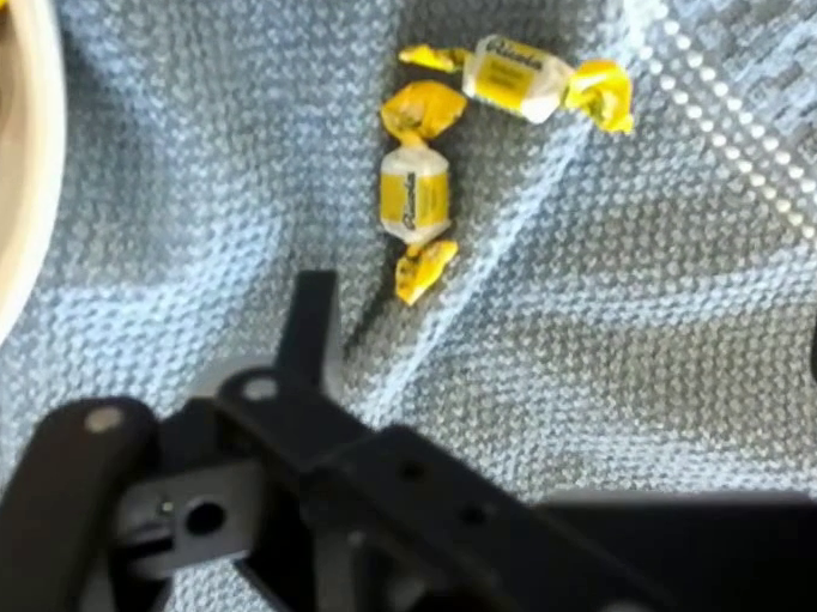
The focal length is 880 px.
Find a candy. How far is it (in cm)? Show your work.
Location: (518, 77)
Edges: (401, 51), (630, 106)
Span in pixels = sqrt((630 - 401)**2 + (106 - 51)**2) = 236 px
True span ~ 5.5 cm
Depth = focal length * true span / span in pixels = 880 * 5.5 / 236 = 20.5 cm
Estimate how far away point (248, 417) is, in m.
0.109
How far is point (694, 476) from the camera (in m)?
0.266
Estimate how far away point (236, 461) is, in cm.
11.1
